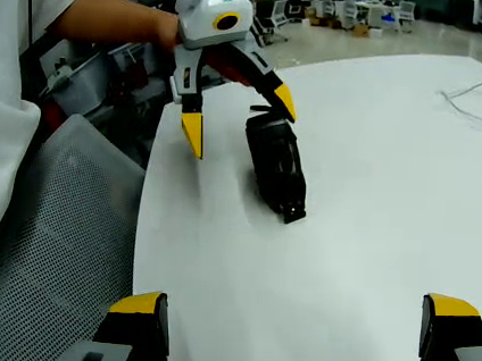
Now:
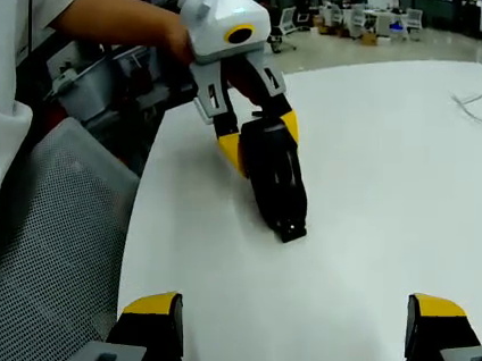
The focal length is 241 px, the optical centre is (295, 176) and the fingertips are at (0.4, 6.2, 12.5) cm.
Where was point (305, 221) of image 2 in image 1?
[304, 205]
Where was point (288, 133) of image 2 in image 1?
[288, 126]
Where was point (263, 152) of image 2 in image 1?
[266, 144]
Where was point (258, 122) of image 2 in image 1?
[262, 116]
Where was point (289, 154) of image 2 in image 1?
[290, 146]
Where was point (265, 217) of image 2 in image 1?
[269, 203]
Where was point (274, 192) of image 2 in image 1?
[277, 180]
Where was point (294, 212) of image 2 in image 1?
[295, 197]
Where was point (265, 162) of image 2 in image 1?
[268, 153]
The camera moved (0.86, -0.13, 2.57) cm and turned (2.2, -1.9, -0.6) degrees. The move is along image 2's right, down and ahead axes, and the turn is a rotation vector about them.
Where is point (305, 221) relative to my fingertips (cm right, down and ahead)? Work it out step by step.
In image 1: (304, 205)
Lens distortion: small
With the camera's turn undone = (304, 205) rotated by (-2.2, 1.9, 0.6) degrees = (312, 215)
Shift in x = 312 - 305 = 7 px, too small to triangulate
Depth by eye: about 22.7 cm
Right of the camera = (x - centre x) * depth / focal length = (305 - 295) * 22.7 / 241 = 0.9 cm
Down from the camera = (y - centre y) * depth / focal length = (221 - 176) * 22.7 / 241 = 4.2 cm
From the fingertips = (right, down, depth) - fingertips = (0.9, 4.2, 22.7) - (0.4, 6.2, 12.5) = (0.5, -2.0, 10.2) cm
Between the fingers? no
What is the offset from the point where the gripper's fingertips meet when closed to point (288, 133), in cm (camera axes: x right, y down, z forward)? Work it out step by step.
In image 1: (288, 126)
Lens distortion: small
With the camera's turn undone = (288, 126) rotated by (-2.2, 1.9, 0.6) degrees = (296, 136)
Shift in x = 296 - 288 = 8 px, too small to triangulate
Depth by eye: about 20.3 cm
Right of the camera = (x - centre x) * depth / focal length = (288 - 295) * 20.3 / 241 = -0.6 cm
Down from the camera = (y - centre y) * depth / focal length = (133 - 176) * 20.3 / 241 = -3.6 cm
From the fingertips = (right, down, depth) - fingertips = (-0.6, -3.6, 20.3) - (0.4, 6.2, 12.5) = (-1.0, -9.8, 7.8) cm
Between the fingers? no
